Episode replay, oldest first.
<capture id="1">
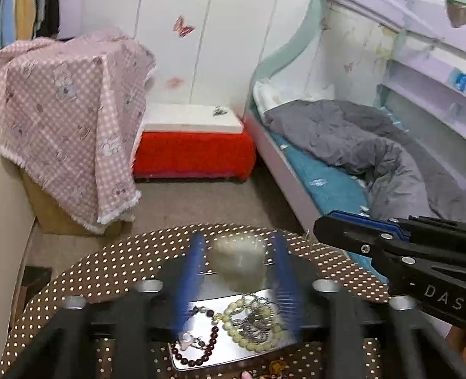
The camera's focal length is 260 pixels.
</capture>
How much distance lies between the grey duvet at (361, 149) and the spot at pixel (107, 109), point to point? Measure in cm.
~106.0 centimetres
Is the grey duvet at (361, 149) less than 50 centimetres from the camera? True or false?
false
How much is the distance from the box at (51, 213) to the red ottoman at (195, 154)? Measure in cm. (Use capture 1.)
~83.5 centimetres
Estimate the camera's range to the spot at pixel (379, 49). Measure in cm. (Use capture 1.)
~159.0 centimetres
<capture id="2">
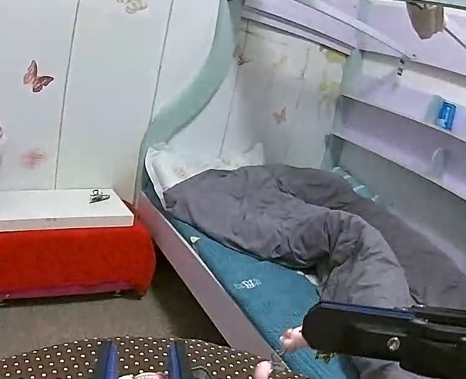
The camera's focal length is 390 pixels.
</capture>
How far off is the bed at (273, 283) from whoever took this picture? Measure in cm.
~117.9 centimetres
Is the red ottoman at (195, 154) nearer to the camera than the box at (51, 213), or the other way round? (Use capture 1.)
the box
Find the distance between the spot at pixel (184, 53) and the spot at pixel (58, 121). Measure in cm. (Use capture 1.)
~92.1 centimetres
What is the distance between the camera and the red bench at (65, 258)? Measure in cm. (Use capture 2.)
~134.5 centimetres
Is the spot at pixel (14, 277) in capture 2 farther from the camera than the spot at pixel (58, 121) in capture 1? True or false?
true
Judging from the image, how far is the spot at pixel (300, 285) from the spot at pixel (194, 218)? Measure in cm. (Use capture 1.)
~130.2 centimetres
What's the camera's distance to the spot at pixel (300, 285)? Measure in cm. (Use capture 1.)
~8.2 centimetres
